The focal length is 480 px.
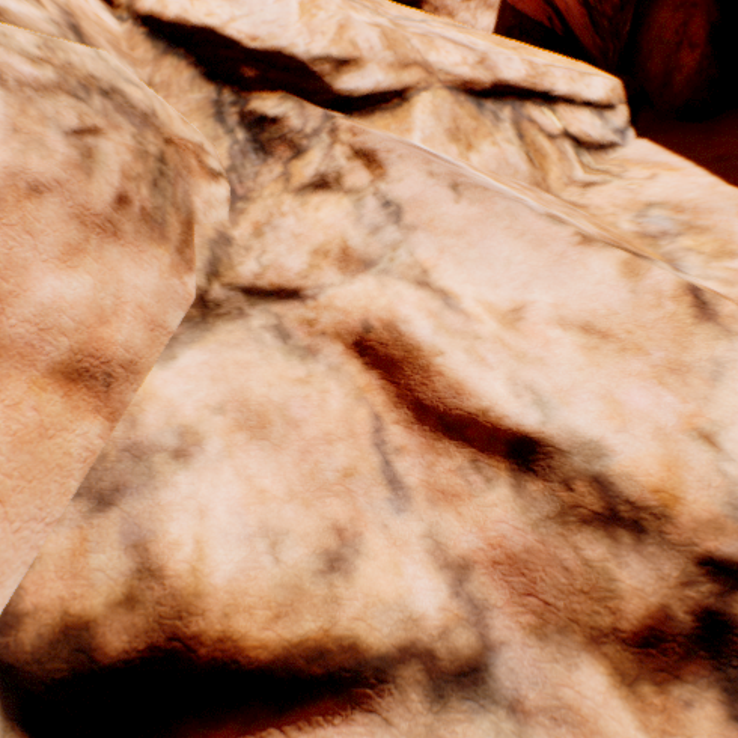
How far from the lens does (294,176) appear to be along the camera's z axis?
5.06 meters

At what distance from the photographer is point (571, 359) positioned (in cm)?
305

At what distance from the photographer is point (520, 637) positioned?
225 centimetres

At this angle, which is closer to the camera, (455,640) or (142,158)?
(455,640)

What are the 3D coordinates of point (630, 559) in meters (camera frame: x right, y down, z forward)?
(1.28, 0.93, 2.31)

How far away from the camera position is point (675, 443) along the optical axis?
2.56 metres

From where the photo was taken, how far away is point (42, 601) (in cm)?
251

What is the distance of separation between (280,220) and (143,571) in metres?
3.37

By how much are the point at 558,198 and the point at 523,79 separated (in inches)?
88.9

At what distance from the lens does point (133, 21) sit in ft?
21.1

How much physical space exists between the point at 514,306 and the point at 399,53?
4.53 m

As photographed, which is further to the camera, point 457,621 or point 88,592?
point 88,592

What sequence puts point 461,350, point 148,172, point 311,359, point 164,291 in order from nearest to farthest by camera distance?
point 461,350 < point 311,359 < point 164,291 < point 148,172

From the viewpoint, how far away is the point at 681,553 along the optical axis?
2.26m

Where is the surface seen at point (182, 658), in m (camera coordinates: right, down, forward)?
(-0.85, 1.33, 2.30)

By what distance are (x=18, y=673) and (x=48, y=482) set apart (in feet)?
3.05

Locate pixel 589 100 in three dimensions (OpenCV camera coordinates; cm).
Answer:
(298, -362, 625)

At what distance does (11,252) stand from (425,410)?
8.97ft

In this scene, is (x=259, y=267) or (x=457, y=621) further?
(x=259, y=267)

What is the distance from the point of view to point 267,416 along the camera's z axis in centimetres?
330

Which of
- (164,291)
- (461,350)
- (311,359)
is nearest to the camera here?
(461,350)

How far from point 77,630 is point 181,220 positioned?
10.8 feet

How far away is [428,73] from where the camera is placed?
19.7 feet
